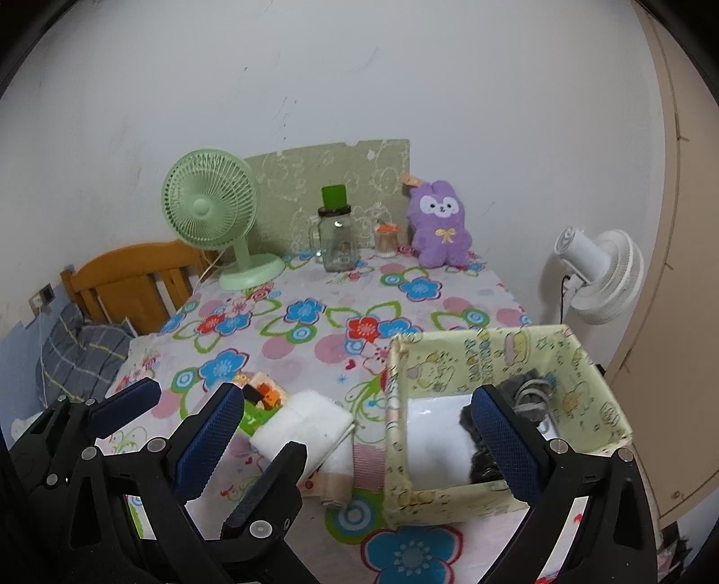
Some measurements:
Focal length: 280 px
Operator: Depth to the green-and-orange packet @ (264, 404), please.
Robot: 27.6 centimetres
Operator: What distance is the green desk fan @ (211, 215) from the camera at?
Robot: 45.3 centimetres
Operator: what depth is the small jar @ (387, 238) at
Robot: 62.1 centimetres
